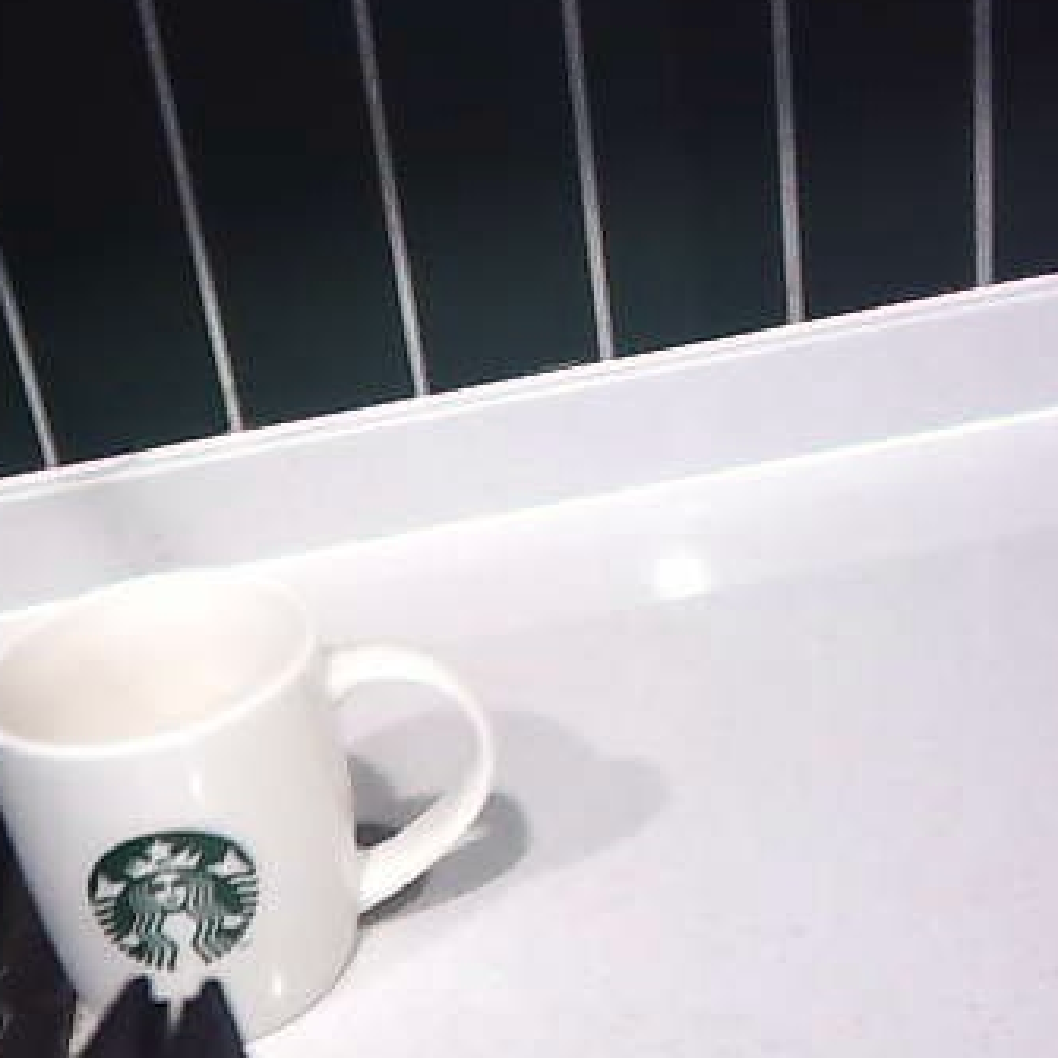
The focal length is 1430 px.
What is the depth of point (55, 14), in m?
0.527
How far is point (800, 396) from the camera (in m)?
0.585
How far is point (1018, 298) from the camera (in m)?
0.580
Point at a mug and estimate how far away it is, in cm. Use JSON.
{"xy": [197, 844], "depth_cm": 32.6}
